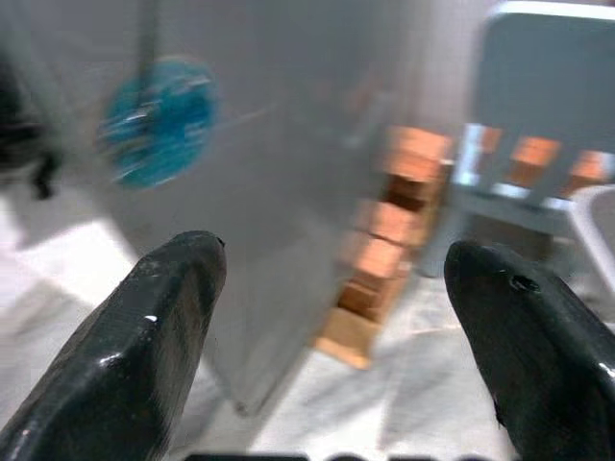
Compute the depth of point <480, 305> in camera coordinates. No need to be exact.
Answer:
3 in.
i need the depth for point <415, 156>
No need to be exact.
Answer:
36 in.
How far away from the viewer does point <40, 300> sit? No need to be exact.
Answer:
38 in.
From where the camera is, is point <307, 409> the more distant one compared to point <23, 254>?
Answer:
No.
